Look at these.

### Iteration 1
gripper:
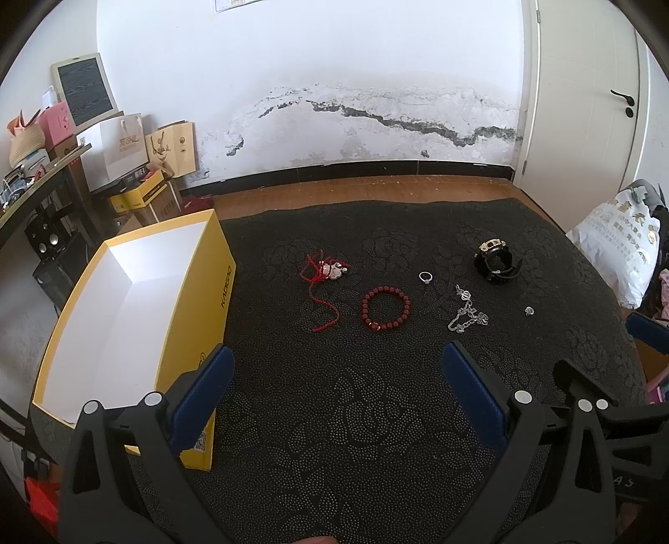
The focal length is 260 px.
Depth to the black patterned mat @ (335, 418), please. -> 22.1 cm
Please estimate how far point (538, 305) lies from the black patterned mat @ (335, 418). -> 32.1 cm

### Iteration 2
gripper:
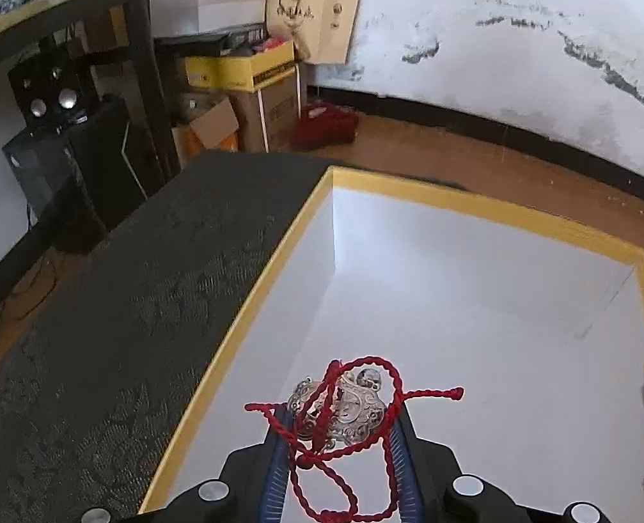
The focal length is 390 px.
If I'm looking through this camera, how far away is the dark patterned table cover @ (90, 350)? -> 29.9 cm
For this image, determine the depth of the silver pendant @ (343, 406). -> 11.3 cm
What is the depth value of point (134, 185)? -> 97.4 cm
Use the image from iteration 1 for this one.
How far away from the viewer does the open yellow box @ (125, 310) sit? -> 33.2 cm
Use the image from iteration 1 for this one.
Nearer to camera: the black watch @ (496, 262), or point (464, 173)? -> the black watch @ (496, 262)
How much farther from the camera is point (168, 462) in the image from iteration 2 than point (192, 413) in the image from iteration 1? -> 7.0 cm
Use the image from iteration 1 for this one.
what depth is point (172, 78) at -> 99.5 cm
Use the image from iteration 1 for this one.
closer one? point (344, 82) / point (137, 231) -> point (137, 231)
